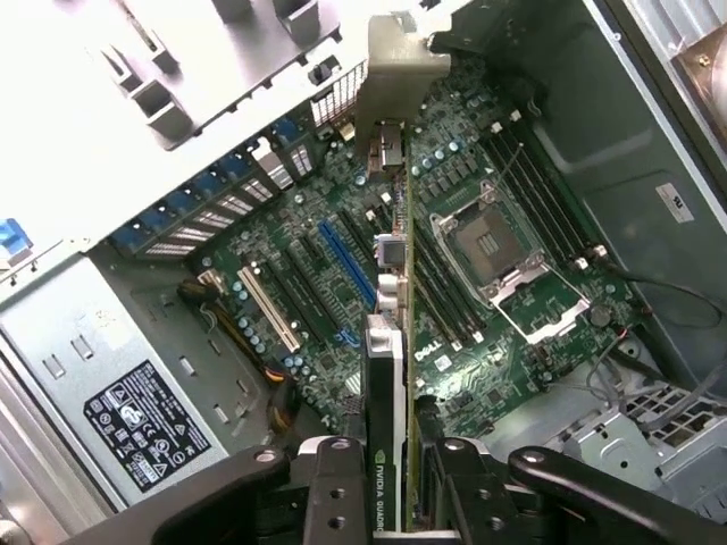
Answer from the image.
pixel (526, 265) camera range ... 16 inches
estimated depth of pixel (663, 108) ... 10 inches
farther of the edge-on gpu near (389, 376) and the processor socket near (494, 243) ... The processor socket
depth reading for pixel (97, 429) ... 10 inches
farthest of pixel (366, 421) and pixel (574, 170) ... Pixel (574, 170)
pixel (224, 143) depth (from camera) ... 10 inches
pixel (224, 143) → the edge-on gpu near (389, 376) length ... 7 inches
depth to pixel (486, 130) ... 16 inches
